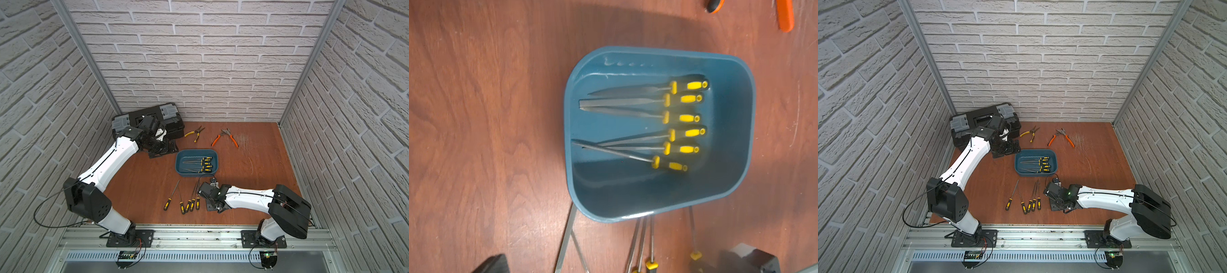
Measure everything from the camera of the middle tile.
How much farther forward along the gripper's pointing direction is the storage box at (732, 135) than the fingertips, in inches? ~8.6 in
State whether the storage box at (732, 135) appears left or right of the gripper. Right
